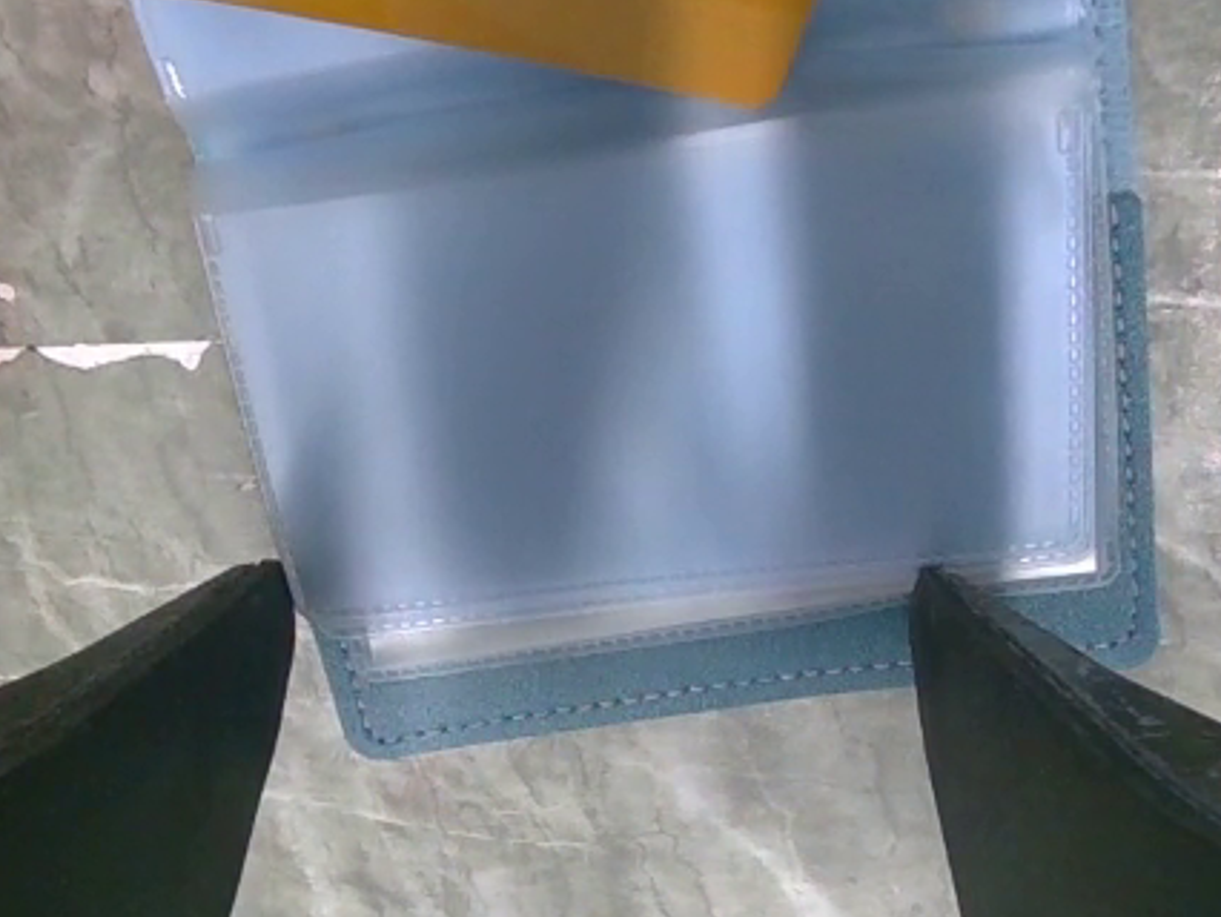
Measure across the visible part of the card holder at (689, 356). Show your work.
Physical size ≈ 10.2 cm
Edges: (222, 308), (1132, 195)
Apparent size = √((1132 - 222)² + (308 - 195)²) = 917 px
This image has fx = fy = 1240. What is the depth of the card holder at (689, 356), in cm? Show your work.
Depth = focal length · physical size / apparent size = 1240 · 10.2 / 917 = 13.8 cm
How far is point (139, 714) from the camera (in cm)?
10.5
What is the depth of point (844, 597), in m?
0.149
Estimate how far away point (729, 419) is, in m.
0.141
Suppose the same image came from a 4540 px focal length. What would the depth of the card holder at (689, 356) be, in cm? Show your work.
Depth = focal length · physical size / apparent size = 4540 · 10.2 / 917 = 50.5 cm
